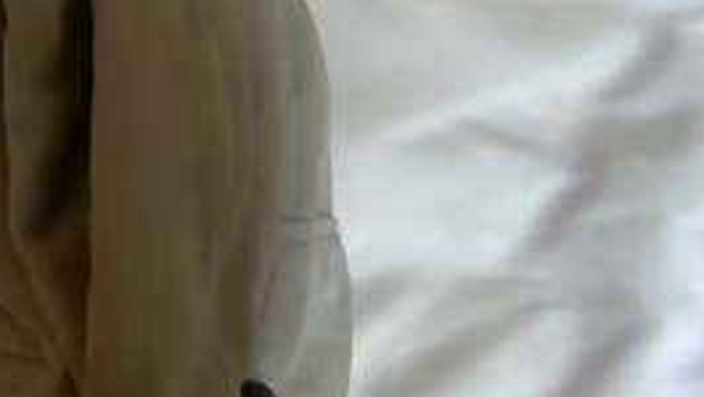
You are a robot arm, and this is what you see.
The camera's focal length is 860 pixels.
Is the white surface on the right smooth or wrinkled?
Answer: Wrinkled
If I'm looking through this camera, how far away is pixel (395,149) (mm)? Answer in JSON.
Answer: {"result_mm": 298}
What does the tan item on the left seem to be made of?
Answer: Fabric
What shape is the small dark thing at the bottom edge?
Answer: The visible part of it is rounded.
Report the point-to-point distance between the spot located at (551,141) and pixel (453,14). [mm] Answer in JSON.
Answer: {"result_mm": 56}
